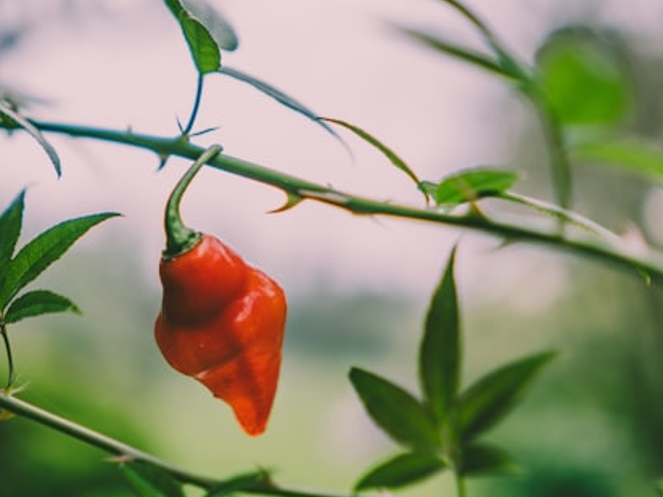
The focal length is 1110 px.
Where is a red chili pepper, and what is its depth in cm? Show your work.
Location: (219, 314)
Opposite edges: (177, 182), (258, 433)
Span in the image = √((258 − 177)² + (433 − 182)²) = 264 px
Physical span ≈ 4.9 cm
Depth = focal length × physical span ÷ span in the image = 1110 × 4.9 ÷ 264 = 20.6 cm
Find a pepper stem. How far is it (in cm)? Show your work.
Location: (174, 208)
Opposite edges: (169, 258), (216, 143)
Span in the image = √((216 − 169)² + (258 − 143)²) = 124 px
Physical span ≈ 2.2 cm
Depth = focal length × physical span ÷ span in the image = 1110 × 2.2 ÷ 124 = 19.7 cm
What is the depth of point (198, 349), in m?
0.206
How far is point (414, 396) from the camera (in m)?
0.211
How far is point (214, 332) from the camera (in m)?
0.205
